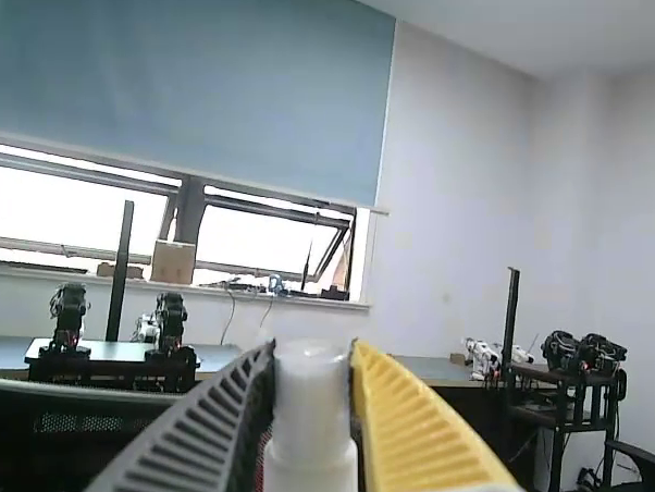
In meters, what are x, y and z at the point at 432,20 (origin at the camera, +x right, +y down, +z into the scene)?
(0.584, -1.256, 2.758)

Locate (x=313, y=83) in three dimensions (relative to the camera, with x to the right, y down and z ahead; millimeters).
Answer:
(-69, -830, 2516)

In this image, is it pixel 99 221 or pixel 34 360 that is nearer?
pixel 34 360

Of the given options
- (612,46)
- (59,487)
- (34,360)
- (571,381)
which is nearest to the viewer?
(59,487)

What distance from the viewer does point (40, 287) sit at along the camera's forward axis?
2.025 metres

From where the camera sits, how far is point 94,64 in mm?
2086

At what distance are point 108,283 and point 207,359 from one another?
590 mm

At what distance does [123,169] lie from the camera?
87.52 inches

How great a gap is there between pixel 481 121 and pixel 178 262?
2003 millimetres

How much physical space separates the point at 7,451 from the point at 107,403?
160 mm

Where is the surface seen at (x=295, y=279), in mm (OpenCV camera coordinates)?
(-171, 176, 2600)

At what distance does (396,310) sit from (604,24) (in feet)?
6.100

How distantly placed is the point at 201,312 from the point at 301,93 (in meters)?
1.191

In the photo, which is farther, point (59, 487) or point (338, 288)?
point (338, 288)

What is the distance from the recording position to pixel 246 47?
2362mm

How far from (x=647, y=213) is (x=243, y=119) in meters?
2.189

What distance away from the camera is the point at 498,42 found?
2.906 meters

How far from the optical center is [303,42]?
8.167 feet

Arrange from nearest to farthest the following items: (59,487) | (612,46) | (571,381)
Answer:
(59,487), (571,381), (612,46)

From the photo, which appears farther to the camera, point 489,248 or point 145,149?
point 489,248

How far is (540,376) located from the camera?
210.9cm

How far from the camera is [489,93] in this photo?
3.076 m

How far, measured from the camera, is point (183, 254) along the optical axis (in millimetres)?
2210
